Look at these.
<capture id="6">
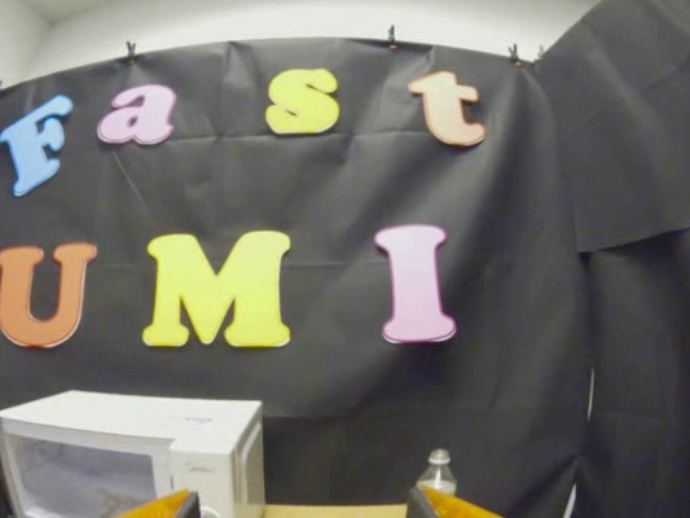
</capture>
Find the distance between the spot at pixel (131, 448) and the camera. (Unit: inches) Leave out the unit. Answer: 18.1
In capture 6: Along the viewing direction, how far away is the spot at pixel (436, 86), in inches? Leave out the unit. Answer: 41.2
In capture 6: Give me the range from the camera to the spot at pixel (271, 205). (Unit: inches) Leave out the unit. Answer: 37.8
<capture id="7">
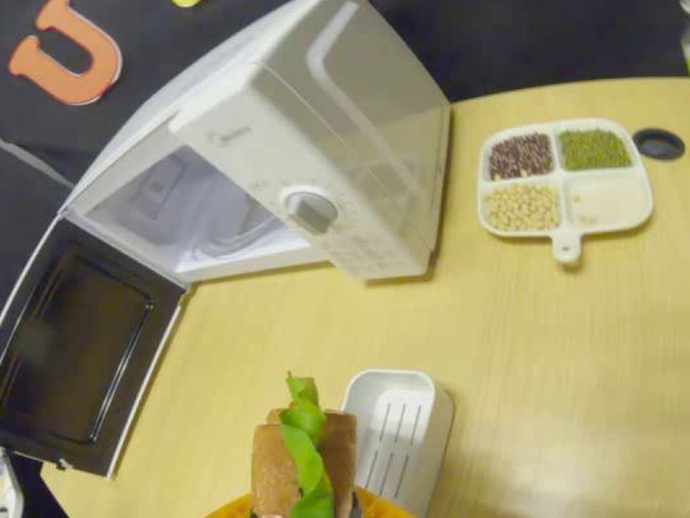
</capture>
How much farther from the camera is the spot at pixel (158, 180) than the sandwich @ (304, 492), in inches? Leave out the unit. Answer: 20.6
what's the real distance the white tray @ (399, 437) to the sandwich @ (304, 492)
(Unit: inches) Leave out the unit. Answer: 7.1
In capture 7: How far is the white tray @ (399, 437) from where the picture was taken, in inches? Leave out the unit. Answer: 10.3
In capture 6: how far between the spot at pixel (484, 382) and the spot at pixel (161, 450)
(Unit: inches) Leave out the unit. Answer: 27.3
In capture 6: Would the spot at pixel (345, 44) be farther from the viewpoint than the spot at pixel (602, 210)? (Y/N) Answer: Y.
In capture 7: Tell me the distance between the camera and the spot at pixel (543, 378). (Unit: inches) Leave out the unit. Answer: 9.7
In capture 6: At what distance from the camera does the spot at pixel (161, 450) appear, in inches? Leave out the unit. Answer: 17.9
